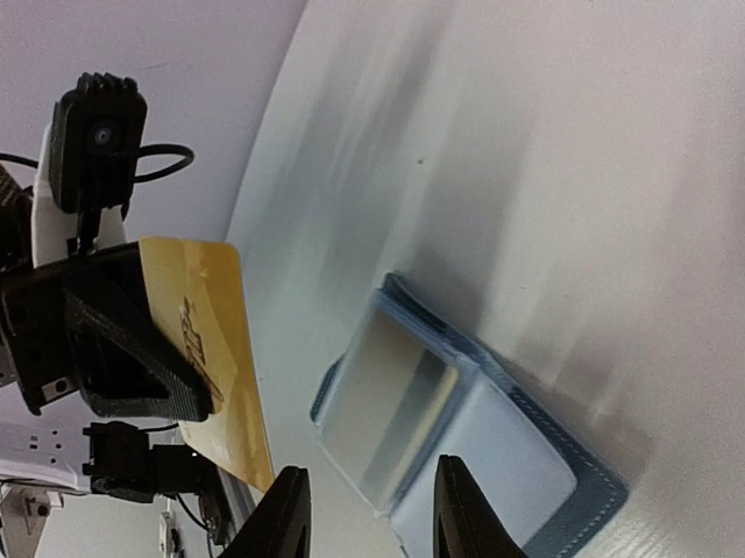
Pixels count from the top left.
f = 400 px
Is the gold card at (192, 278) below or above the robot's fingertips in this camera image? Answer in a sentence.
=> In the camera image, the gold card at (192, 278) is above the robot's fingertips.
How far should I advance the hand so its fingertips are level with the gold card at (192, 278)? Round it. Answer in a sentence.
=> Looking down the gripper's axis, the fingertips are behind the gold card at (192, 278) by 4 centimeters.
